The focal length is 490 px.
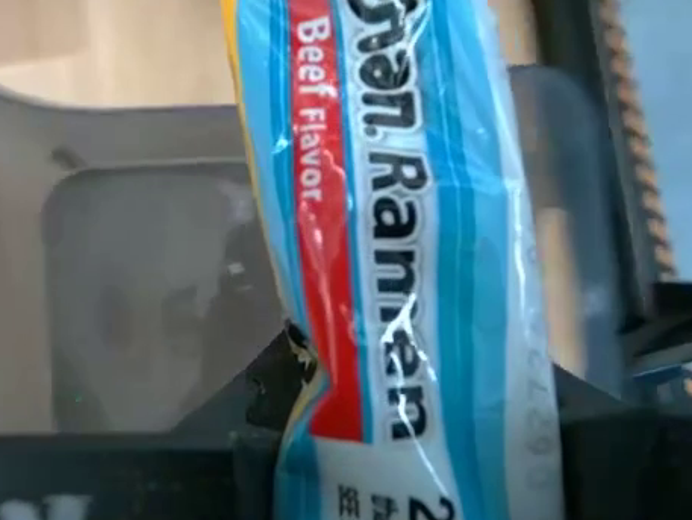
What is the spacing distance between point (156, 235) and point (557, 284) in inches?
6.86

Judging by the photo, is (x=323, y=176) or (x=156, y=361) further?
(x=156, y=361)

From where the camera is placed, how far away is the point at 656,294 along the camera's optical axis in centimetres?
21.7

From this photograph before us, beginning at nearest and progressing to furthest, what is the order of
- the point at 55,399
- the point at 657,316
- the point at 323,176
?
the point at 323,176
the point at 55,399
the point at 657,316

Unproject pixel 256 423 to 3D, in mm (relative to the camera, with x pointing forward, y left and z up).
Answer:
(60, 11, -20)

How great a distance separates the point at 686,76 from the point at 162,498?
304mm

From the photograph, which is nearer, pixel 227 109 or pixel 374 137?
pixel 374 137

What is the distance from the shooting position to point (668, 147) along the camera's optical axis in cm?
25.0

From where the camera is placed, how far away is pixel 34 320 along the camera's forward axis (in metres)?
0.186

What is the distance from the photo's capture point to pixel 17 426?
184 millimetres

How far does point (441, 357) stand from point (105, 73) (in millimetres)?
194

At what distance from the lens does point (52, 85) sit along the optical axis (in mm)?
188

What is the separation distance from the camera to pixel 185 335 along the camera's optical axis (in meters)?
0.197

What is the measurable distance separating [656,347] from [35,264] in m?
0.250

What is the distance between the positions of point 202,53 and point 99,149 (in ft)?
0.189

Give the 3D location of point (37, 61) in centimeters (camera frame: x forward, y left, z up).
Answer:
(18.7, 12.4, 7.9)

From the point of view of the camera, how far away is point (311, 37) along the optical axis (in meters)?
0.065

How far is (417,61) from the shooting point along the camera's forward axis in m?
0.065

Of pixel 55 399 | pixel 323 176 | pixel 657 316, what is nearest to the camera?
pixel 323 176

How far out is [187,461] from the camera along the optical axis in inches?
1.38

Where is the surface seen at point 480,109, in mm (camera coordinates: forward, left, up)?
(65, -17, 19)
